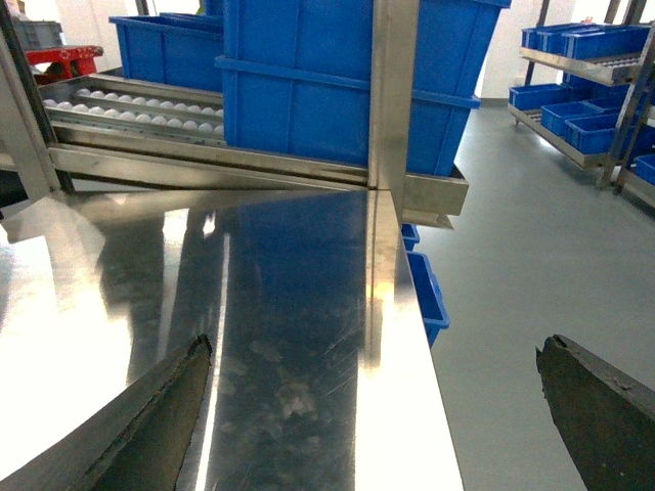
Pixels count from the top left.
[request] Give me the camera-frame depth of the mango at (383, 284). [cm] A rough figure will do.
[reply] I don't see a mango.
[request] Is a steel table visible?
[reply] yes
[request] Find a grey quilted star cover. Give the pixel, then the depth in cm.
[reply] I don't see a grey quilted star cover.
